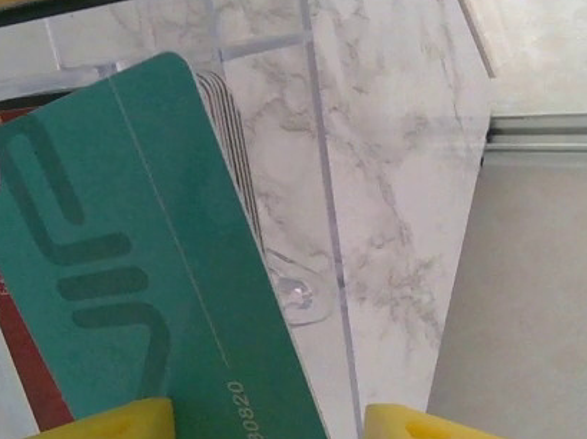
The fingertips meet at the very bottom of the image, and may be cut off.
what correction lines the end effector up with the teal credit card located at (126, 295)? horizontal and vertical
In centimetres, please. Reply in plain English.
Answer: It needs 2.2 cm to the left and 2.3 cm up.
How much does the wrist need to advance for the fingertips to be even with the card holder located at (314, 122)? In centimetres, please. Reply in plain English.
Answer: 20.0 cm from the fingertips.
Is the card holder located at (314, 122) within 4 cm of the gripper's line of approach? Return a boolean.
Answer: True
